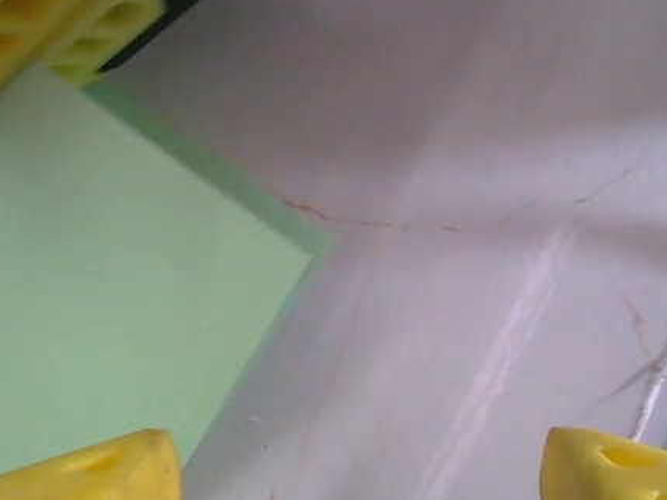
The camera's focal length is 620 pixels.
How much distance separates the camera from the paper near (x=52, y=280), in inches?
around 5.5 inches
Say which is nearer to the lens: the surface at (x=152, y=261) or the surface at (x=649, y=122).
the surface at (x=152, y=261)
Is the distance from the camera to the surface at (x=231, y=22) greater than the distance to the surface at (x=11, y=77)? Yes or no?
yes
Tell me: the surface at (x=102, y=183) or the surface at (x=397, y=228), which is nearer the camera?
the surface at (x=102, y=183)
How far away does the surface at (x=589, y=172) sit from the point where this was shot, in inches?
around 7.5 inches
